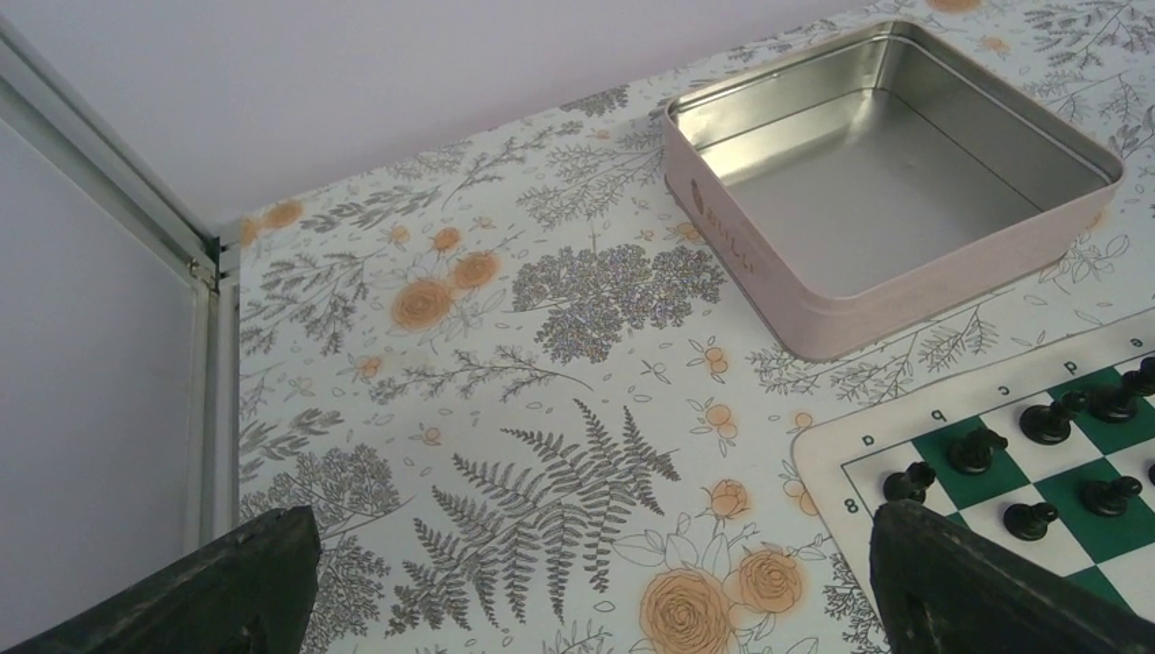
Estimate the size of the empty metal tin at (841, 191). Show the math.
Actual size ≈ 19.5 cm
Edge pixels: (713, 247), (1040, 105)
Apparent size = sqrt((1040 - 713)^2 + (247 - 105)^2) = 357 px
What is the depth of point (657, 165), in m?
0.420
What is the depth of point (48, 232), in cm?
34.6
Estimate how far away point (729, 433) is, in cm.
30.2
